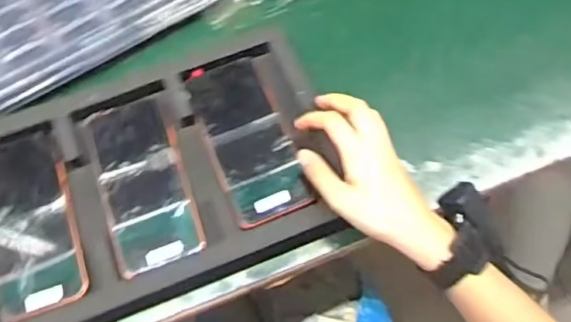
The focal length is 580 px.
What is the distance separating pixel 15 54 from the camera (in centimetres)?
57.0

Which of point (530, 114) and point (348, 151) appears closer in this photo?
point (348, 151)

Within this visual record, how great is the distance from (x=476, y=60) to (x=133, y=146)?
37.7 centimetres

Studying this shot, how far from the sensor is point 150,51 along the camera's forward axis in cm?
61.9

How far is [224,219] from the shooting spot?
545mm

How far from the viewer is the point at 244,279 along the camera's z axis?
549 millimetres

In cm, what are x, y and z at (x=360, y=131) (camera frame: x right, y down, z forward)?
(6.7, -2.6, 51.5)

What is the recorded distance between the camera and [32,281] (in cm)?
52.2

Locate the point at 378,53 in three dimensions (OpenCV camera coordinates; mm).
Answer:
(105, -120, 648)

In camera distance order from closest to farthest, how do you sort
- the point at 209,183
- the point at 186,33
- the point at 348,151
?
the point at 348,151, the point at 209,183, the point at 186,33

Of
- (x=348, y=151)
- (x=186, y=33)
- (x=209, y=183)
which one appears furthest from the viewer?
(x=186, y=33)

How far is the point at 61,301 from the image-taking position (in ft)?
1.69

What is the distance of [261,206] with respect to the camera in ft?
1.79

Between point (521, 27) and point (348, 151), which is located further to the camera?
point (521, 27)

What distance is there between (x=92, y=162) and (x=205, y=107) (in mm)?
123

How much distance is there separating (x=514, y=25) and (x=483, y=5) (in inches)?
1.68

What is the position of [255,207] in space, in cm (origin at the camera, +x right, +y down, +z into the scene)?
(-2.8, 4.4, 54.7)

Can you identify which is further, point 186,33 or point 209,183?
point 186,33

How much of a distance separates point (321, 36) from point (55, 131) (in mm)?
303

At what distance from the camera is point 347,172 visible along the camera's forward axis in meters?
0.50

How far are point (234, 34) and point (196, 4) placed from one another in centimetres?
5.1

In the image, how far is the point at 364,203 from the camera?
49.8cm

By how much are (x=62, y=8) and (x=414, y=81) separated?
37.9 centimetres
